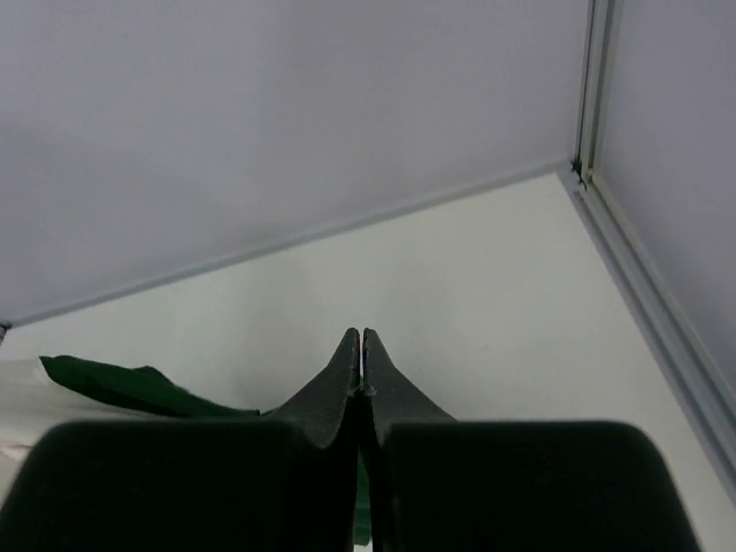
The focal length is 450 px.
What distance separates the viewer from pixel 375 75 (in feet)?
1.969

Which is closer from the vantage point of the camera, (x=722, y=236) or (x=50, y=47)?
(x=722, y=236)

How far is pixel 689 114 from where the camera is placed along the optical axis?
1.493 ft

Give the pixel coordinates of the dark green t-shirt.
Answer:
(127, 385)

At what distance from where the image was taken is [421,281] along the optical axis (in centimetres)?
68.2

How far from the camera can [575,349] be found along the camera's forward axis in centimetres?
55.4

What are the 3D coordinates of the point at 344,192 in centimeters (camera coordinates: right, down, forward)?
(-3.6, -14.1, 75.3)

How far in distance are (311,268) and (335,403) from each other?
0.682 m

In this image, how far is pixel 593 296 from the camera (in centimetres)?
58.7

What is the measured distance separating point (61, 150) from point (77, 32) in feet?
0.607

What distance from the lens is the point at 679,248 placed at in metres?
0.538

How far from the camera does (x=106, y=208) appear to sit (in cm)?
73.1

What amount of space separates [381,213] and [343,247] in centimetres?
9.2

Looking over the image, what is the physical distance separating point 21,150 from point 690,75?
834mm

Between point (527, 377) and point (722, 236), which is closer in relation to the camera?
point (722, 236)

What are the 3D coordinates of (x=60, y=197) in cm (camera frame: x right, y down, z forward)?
(-48.3, -12.6, 70.3)

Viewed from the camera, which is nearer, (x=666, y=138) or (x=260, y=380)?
(x=666, y=138)

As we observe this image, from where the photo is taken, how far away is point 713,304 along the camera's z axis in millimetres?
496
